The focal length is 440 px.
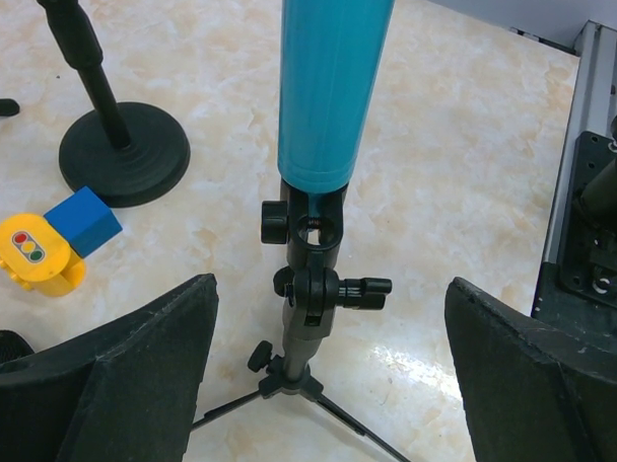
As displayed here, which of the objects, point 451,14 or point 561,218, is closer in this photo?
point 561,218

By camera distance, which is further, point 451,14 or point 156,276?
point 451,14

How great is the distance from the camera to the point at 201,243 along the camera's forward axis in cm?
37.1

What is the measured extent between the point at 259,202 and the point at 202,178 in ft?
0.186

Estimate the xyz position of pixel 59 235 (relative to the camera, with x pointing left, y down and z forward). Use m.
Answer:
(0.184, 0.003, 0.329)

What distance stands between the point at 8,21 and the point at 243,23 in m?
0.247

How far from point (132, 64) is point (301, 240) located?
0.391 meters

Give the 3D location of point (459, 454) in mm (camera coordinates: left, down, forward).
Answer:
(-108, 161, 308)

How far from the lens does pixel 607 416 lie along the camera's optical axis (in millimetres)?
59

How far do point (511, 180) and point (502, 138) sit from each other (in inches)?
2.18

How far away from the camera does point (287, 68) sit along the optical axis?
13.7cm

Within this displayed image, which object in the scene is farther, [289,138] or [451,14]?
[451,14]

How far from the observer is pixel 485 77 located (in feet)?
1.646

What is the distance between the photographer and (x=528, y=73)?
0.512 metres

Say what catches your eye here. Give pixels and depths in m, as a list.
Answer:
- stand [307,338]: 0.181 m

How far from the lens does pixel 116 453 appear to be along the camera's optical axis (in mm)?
83

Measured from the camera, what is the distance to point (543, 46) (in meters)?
0.540

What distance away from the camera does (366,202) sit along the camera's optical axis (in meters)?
0.405
